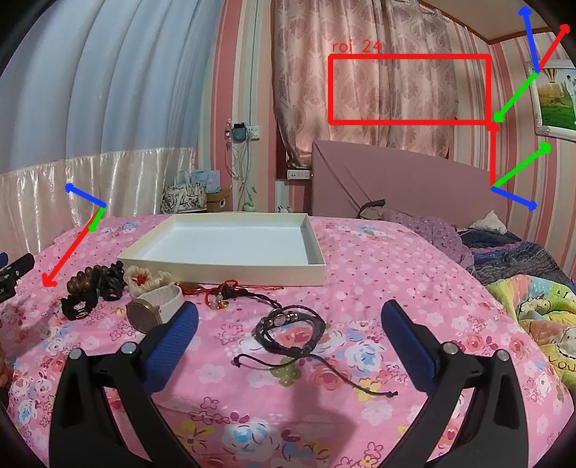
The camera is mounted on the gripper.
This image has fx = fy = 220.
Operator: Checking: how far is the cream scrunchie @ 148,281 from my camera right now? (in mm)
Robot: I'd estimate 257 mm.
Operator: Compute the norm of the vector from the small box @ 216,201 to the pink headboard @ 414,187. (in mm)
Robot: It comes to 1238 mm.
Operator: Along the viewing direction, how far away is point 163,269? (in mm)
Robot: Approximately 287 mm.
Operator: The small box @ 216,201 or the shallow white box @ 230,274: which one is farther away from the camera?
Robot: Probably the small box.
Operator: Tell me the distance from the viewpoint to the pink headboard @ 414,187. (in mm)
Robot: Estimated at 1258 mm.
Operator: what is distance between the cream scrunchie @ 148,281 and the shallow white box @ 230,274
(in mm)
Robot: Roughly 120 mm in a straight line.
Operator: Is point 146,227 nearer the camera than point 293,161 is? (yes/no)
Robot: Yes.
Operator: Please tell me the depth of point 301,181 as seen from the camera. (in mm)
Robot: The camera is 1385 mm from point 301,181.
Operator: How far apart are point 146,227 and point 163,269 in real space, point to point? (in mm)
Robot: My estimate is 288 mm.
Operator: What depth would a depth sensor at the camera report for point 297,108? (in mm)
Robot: 1203 mm.
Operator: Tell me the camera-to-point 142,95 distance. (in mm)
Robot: I'd estimate 634 mm.
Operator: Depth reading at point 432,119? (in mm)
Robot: It's 1149 mm away.
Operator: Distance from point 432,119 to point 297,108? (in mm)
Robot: Just about 951 mm.
